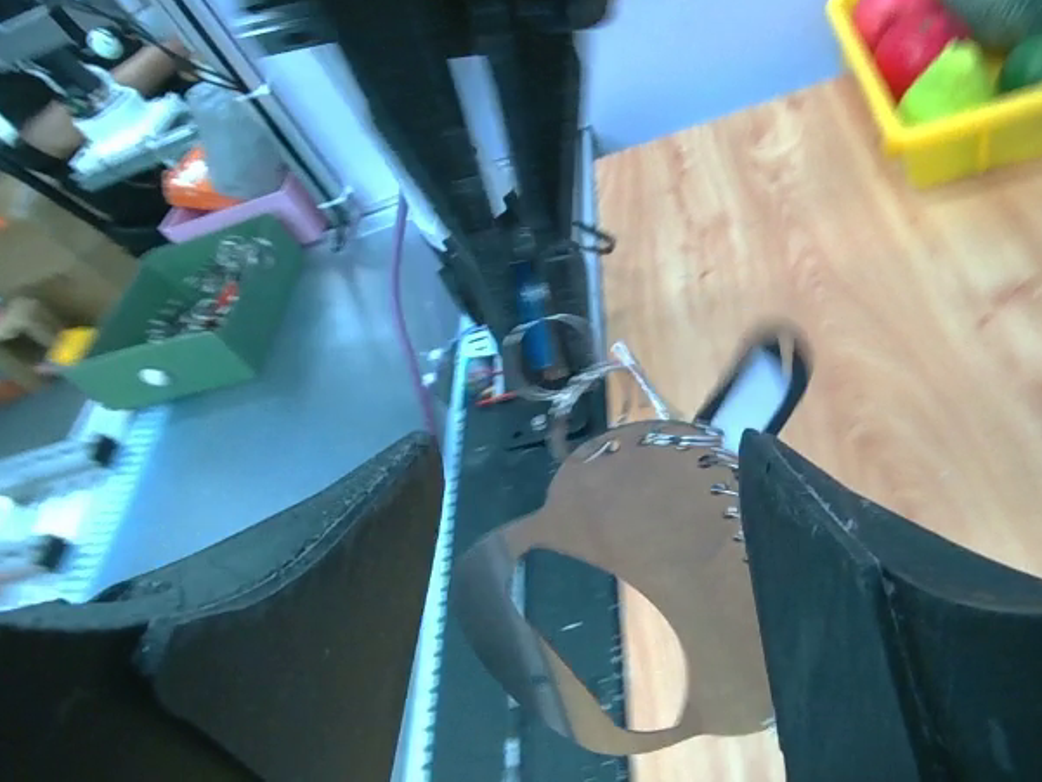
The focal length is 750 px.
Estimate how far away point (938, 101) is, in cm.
53.2
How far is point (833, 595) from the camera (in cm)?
8.8
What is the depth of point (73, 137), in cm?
141.2
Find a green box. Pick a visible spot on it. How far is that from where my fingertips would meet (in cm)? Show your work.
Where the fingertips would meet: pixel (562, 451), depth ≈ 14.9 cm
Green box: pixel (203, 361), depth ≈ 70.4 cm
Forward = object depth − fingertip depth = 70.4 − 14.9 = 55.5 cm
Right of the fingertips ≈ -36.4 cm
Down from the fingertips ≈ -1.8 cm
Total distance = √(forward² + right² + down²) = √(55.5² + (-36.4)² + (-1.8)²) = 66.4 cm
